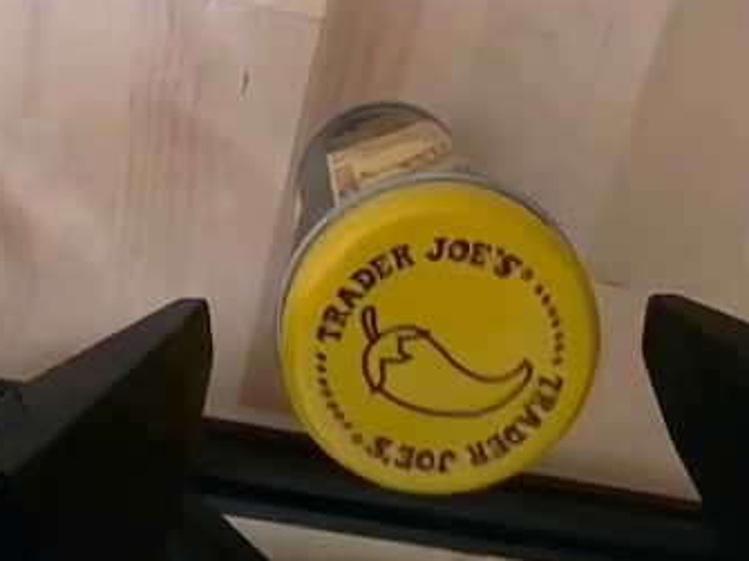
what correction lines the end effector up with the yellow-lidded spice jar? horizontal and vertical 0.3 centimetres to the right, then 0.2 centimetres up.
